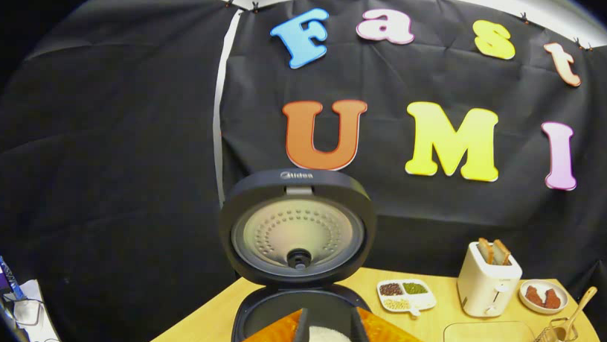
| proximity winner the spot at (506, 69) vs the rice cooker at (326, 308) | rice cooker at (326, 308) |
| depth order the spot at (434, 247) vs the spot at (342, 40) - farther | spot at (342, 40) |
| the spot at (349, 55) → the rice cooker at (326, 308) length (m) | 0.960 |
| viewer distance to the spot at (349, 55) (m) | 0.850 |
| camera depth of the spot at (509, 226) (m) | 0.608 |
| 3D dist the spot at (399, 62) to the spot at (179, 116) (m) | 0.879 |
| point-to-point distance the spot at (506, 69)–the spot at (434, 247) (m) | 0.889 |
